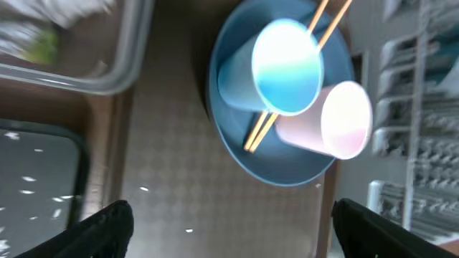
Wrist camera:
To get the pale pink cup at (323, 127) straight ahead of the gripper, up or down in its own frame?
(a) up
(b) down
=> b
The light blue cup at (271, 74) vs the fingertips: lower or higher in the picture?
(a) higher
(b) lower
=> a
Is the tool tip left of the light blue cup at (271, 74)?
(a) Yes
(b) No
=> a
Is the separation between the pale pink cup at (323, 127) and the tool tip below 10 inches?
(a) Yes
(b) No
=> a
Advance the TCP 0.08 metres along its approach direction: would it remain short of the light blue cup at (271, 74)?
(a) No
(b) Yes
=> b
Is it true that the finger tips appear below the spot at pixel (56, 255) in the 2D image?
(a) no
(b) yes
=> a
